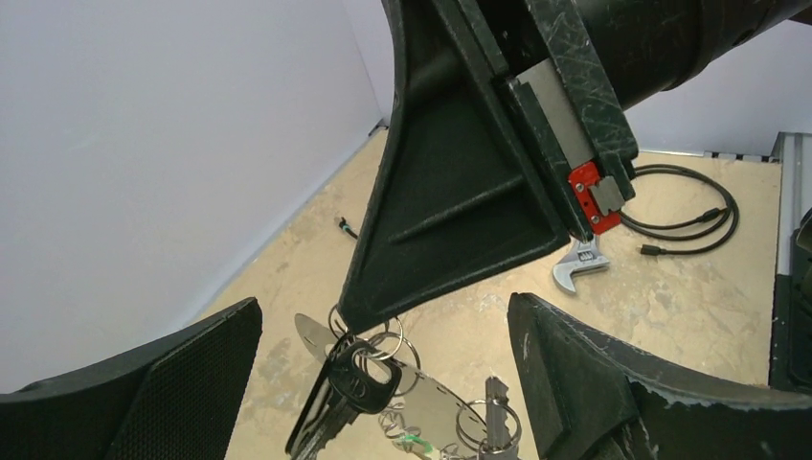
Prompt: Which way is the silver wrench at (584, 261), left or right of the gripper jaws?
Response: Right.

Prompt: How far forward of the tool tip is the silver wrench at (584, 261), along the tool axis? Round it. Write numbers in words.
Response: Twenty-four centimetres.

